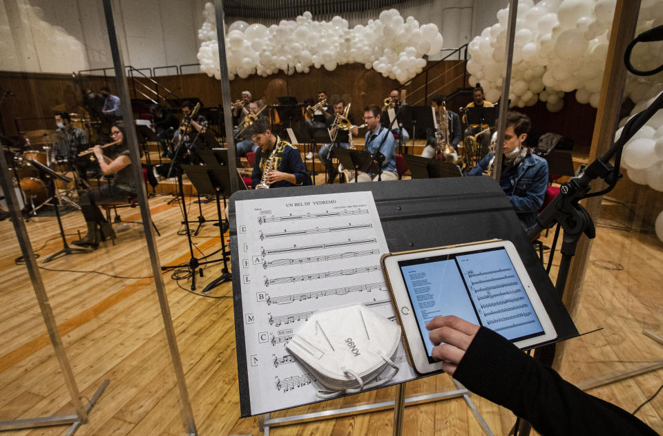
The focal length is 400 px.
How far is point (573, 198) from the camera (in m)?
1.212
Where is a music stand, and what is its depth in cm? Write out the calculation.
Pixel: (213, 187)
Opposite edges: (208, 165), (223, 282)
Size in pixels = √((223 - 208)² + (282 - 165)²) = 118 px
Real size ≈ 108.0 cm
Depth = focal length · real size / size in pixels = 400 · 108.0 / 118 = 366.1 cm
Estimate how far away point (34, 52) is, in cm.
167.1
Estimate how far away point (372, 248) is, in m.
1.292
